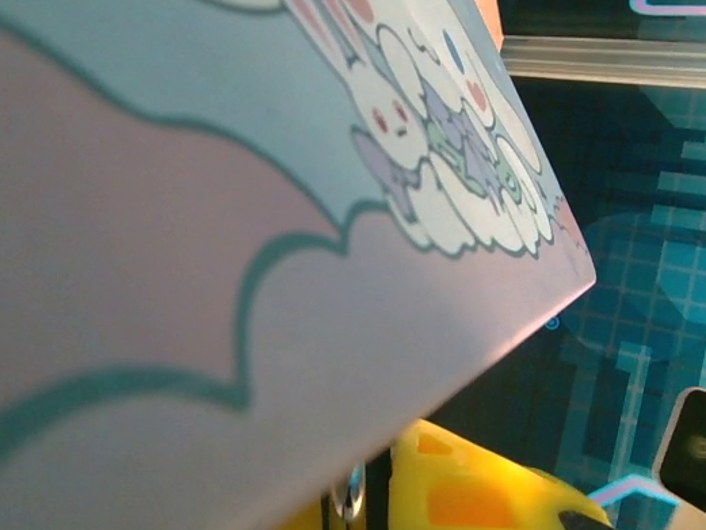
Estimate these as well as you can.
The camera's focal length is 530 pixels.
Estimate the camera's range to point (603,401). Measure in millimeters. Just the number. 630
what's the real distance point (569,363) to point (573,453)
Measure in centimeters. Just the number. 10.5
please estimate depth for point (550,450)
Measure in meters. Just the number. 0.642
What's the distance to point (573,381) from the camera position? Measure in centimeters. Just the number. 64.6
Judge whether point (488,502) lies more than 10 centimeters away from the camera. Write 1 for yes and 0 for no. 0
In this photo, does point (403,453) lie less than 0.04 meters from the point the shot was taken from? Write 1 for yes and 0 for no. 0
